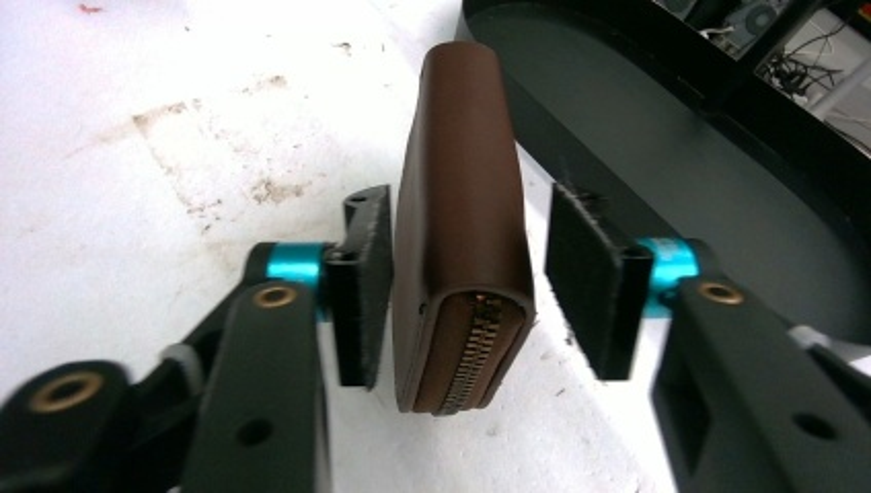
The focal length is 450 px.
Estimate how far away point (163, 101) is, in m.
0.216
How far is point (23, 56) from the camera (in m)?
0.215
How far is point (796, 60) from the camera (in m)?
1.570
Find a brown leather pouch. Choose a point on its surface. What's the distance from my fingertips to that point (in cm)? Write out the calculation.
Where the fingertips would meet: pixel (470, 272), depth ≈ 11.2 cm
Brown leather pouch: pixel (463, 307), depth ≈ 9.2 cm
Ahead = object depth - fingertip depth = 9.2 - 11.2 = -2.0 cm
Right of the fingertips ≈ -0.3 cm
Down from the fingertips ≈ 0.6 cm
Straight-line distance = √(ahead² + right² + down²) = √((-2.0)² + (-0.3)² + 0.6²) = 2.1 cm
